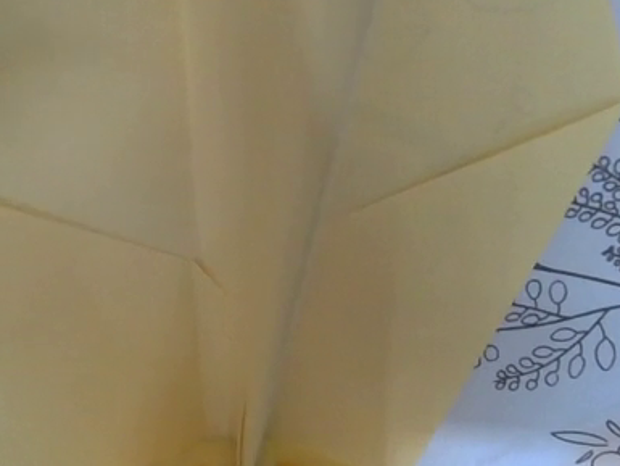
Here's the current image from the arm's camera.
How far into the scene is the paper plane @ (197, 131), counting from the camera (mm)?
82
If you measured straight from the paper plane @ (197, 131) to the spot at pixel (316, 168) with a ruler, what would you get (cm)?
1.6
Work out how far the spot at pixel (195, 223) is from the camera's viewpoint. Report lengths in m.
0.086
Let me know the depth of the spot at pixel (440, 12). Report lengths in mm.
78
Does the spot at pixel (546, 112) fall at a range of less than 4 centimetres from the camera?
no
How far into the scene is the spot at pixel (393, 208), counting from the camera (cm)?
8.4
